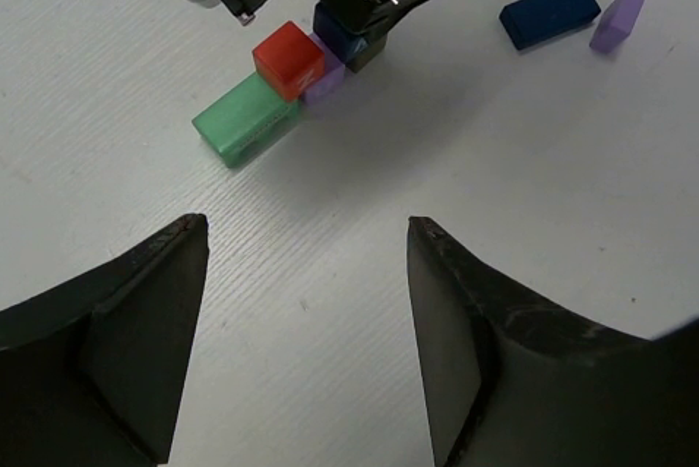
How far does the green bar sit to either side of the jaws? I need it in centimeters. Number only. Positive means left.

4.1

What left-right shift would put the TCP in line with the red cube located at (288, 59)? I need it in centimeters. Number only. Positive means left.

1.6

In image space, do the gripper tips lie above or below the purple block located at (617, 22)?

below

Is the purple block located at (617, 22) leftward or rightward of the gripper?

right

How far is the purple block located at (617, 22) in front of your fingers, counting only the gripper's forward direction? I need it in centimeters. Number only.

21.9

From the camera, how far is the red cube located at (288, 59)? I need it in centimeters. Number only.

32.3

